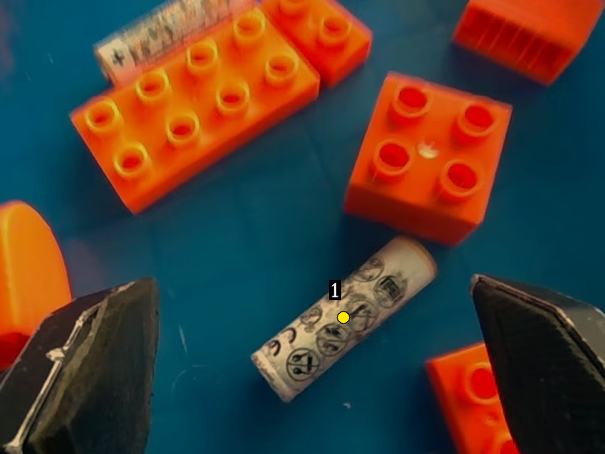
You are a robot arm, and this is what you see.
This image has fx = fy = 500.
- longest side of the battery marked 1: 5.1 centimetres
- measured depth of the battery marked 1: 11.8 centimetres
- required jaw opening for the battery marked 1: 1.4 centimetres
